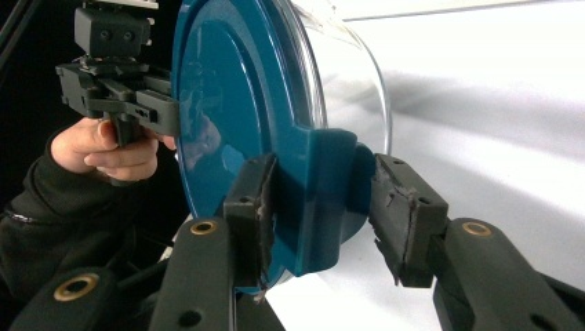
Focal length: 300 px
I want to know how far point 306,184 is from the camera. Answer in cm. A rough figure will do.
approximately 9 cm
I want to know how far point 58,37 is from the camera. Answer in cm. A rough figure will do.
approximately 86 cm
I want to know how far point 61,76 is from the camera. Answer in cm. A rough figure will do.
approximately 23 cm
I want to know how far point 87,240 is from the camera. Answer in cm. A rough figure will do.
approximately 36 cm
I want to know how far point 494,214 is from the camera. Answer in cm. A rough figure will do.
approximately 14 cm
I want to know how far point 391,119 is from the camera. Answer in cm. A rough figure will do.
approximately 21 cm
